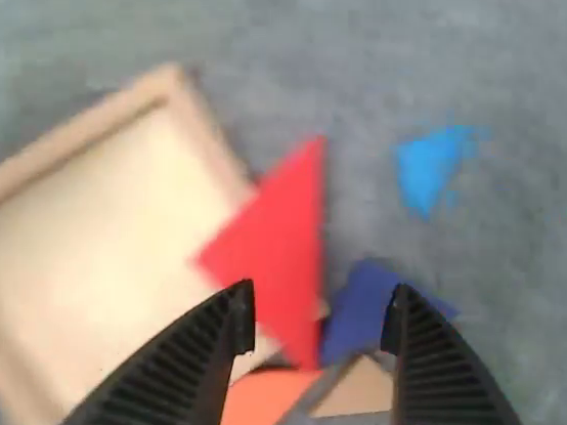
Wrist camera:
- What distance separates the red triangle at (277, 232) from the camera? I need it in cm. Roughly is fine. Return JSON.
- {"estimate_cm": 19}
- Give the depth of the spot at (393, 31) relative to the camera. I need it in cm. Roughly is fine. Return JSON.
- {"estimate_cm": 20}
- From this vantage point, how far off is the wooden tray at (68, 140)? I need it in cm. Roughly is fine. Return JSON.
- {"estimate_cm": 19}
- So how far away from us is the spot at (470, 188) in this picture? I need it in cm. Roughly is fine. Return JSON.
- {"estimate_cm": 21}
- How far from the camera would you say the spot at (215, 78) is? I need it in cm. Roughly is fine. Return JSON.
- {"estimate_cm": 19}
